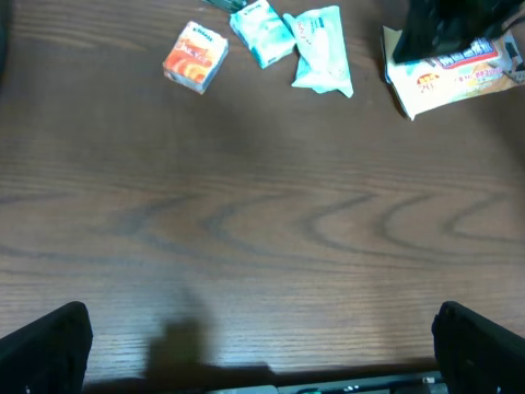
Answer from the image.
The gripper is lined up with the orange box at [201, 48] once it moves 67 mm left and 46 mm up.
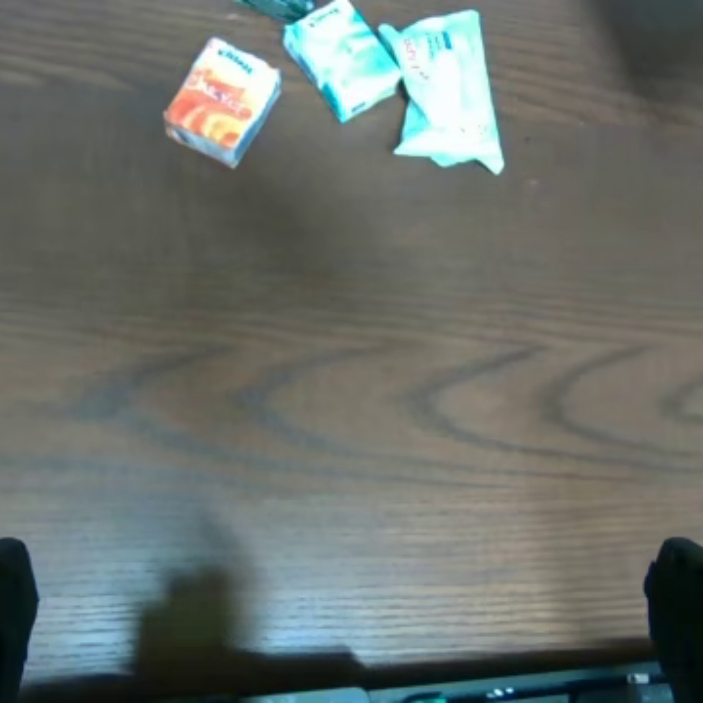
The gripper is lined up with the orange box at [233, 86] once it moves 67 mm left and 46 mm up.
